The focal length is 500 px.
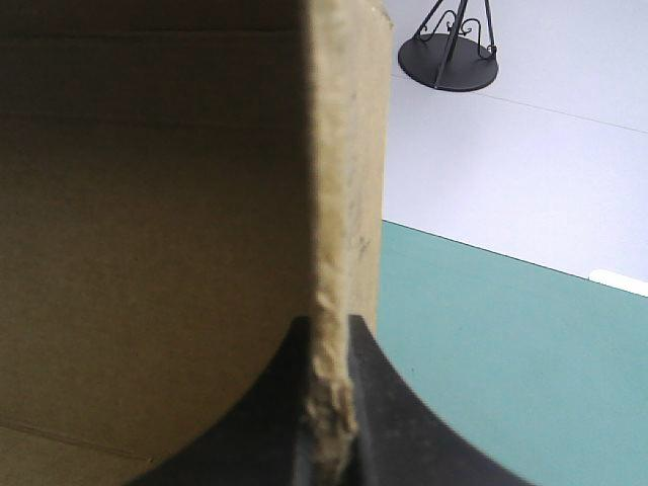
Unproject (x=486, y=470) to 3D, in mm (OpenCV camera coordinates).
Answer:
(20, 31, 63)

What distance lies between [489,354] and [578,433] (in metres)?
0.119

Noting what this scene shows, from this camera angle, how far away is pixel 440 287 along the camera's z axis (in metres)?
0.664

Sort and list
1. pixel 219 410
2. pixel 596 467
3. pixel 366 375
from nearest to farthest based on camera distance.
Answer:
pixel 366 375, pixel 219 410, pixel 596 467

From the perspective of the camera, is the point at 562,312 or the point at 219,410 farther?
the point at 562,312

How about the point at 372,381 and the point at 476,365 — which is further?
the point at 476,365

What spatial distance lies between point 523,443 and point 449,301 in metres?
0.181

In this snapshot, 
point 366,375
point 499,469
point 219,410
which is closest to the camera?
point 499,469

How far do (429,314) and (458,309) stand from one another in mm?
39

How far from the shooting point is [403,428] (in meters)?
0.073

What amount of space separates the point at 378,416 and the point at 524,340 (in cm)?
60.6

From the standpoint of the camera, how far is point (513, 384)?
1.910ft

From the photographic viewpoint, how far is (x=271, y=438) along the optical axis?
0.228ft

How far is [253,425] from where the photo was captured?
7.4 cm

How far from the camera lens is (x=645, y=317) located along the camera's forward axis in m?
0.653

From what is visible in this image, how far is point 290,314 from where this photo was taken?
199mm

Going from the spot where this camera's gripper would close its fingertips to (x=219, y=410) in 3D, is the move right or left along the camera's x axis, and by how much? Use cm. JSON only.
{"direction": "left", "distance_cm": 4.5}

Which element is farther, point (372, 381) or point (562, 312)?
point (562, 312)

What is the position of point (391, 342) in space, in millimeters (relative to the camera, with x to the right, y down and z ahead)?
(83, 149, 607)

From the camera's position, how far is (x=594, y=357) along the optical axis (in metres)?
0.611

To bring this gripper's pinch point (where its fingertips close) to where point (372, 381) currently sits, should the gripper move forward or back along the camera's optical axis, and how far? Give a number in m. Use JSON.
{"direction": "back", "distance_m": 0.035}

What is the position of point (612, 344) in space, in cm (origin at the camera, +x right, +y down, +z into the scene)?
(35.7, 15.5, 62.4)

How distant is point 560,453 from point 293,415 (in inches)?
22.40

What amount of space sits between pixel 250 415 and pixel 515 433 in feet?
1.823

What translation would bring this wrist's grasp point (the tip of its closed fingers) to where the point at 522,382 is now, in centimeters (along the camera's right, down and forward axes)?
(23.0, 15.7, 46.2)

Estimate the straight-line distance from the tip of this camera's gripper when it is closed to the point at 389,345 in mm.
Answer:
504

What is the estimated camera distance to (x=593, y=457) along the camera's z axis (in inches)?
21.03
